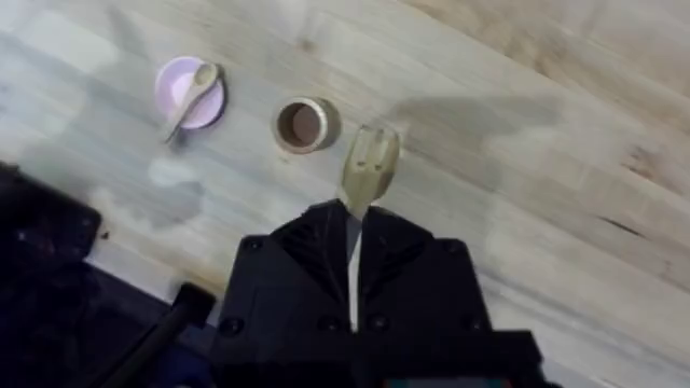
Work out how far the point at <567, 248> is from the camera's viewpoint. The point at <567, 248> sits about 44.7 centimeters away.
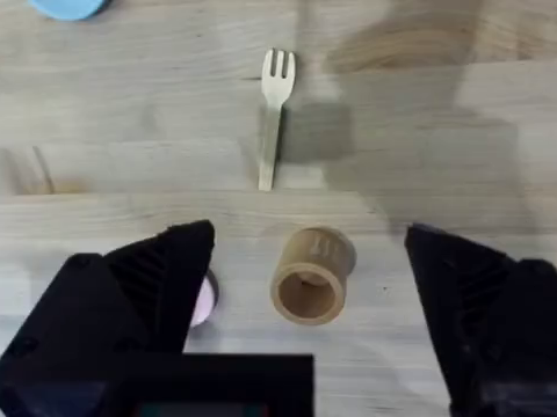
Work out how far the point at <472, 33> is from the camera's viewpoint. The point at <472, 33> sits about 28.3 centimeters away.
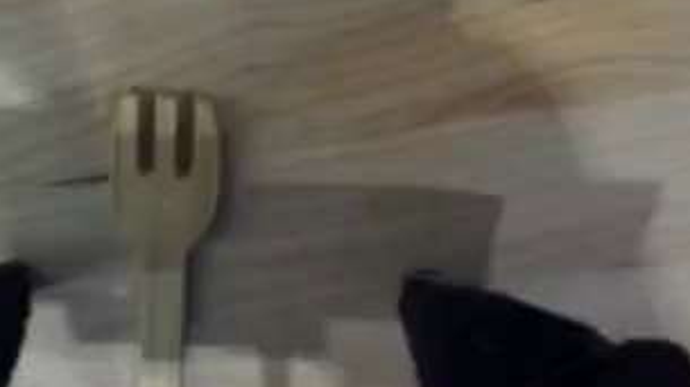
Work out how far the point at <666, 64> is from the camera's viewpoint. The point at <666, 64> sits about 18.8 centimeters away.
